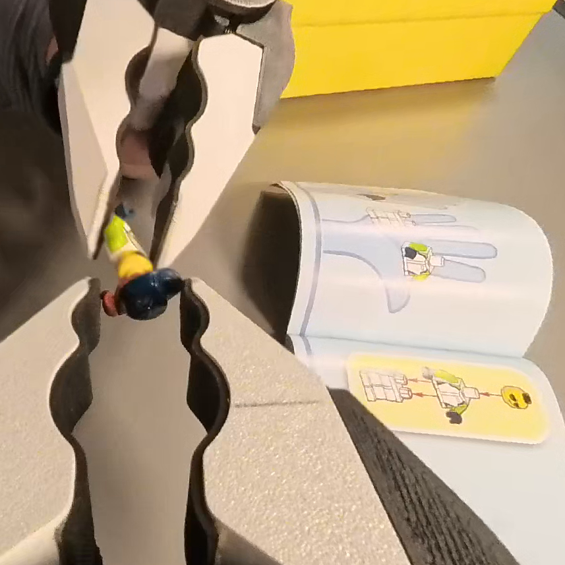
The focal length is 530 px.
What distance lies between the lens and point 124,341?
0.21m

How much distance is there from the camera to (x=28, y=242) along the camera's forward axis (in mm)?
233

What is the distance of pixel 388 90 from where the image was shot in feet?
1.48

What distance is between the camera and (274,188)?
1.041 ft

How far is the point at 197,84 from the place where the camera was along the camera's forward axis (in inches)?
7.58

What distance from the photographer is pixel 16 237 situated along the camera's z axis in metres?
0.23

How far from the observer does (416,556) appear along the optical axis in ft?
0.23

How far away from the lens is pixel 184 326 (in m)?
0.13

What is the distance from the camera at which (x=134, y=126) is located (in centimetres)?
23.7
